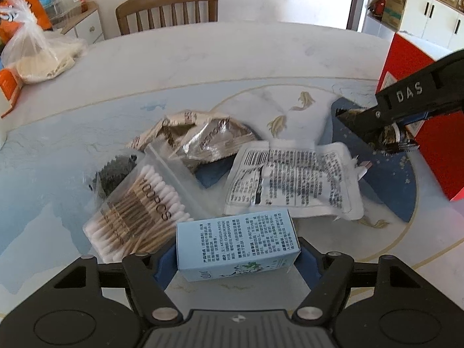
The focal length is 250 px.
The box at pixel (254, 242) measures 3.2 centimetres across.
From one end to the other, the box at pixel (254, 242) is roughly 6.2 centimetres.
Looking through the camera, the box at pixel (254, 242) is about 12.3 centimetres away.
